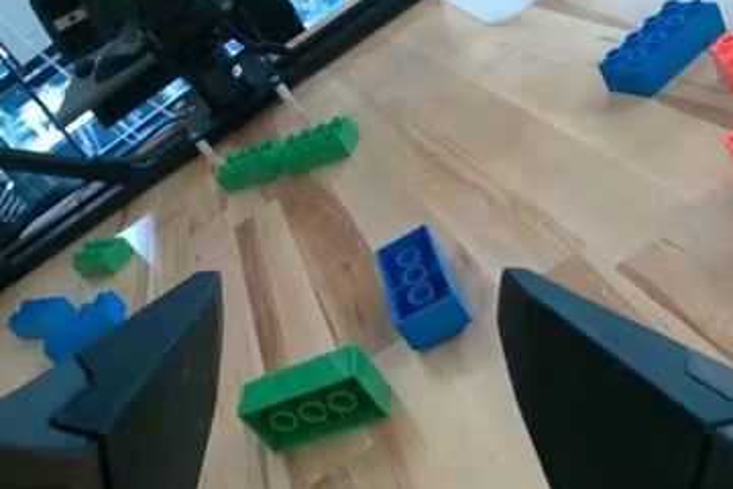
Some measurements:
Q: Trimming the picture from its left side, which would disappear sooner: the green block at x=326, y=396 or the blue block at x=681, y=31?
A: the green block
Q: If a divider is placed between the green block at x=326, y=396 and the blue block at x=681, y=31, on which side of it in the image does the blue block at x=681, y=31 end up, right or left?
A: right
